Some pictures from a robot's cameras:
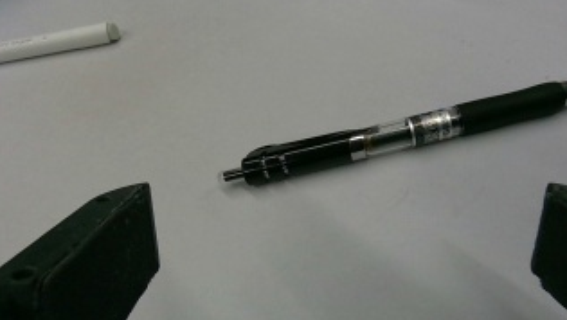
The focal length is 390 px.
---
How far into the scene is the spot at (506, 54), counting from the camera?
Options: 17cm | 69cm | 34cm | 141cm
17cm
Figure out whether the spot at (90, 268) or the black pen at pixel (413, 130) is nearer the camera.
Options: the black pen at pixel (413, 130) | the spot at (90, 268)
the spot at (90, 268)
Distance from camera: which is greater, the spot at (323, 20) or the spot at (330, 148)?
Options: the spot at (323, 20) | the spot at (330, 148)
the spot at (323, 20)
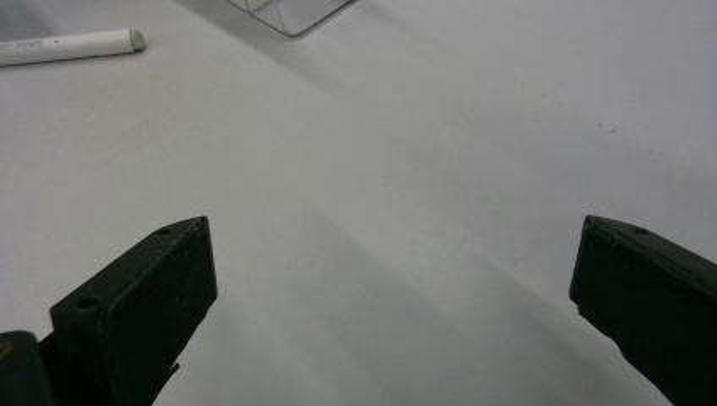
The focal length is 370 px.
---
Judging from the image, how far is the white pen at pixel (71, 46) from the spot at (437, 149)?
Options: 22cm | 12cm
22cm
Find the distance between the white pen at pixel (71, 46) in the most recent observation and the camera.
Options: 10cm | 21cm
21cm
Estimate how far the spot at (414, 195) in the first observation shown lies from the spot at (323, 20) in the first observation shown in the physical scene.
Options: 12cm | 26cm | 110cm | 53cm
12cm
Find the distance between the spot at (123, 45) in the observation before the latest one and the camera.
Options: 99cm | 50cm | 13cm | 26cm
26cm
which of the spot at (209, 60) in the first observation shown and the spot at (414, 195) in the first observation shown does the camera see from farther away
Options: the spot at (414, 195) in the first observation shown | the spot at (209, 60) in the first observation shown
the spot at (209, 60) in the first observation shown
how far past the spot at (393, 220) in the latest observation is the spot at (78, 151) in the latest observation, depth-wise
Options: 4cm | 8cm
4cm
